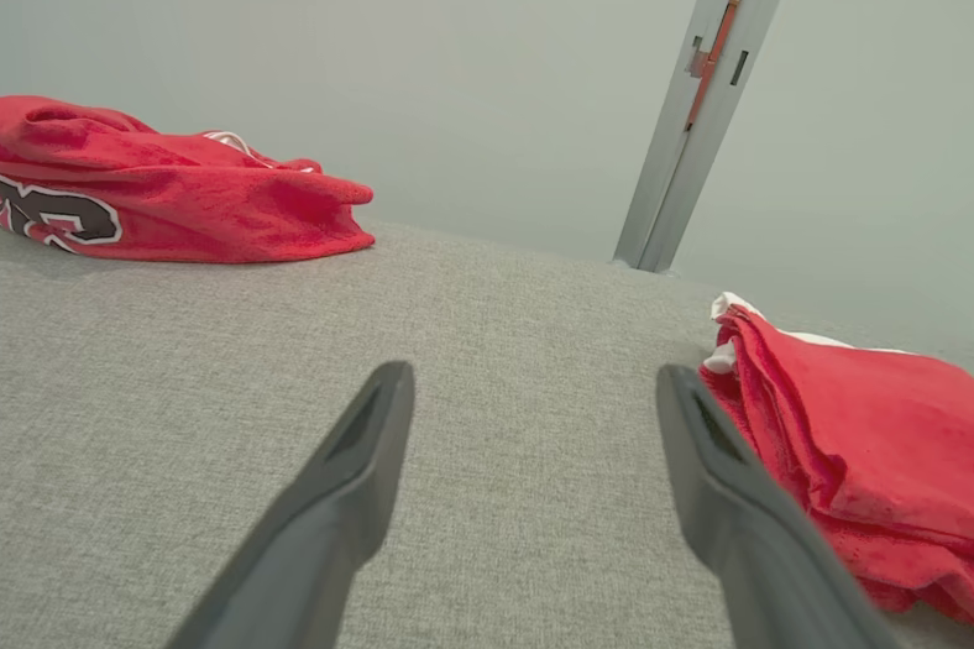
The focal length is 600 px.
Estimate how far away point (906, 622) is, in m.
0.216
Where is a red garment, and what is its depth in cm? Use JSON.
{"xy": [118, 192], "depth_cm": 28.2}
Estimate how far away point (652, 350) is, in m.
0.330
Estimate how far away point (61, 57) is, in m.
0.623
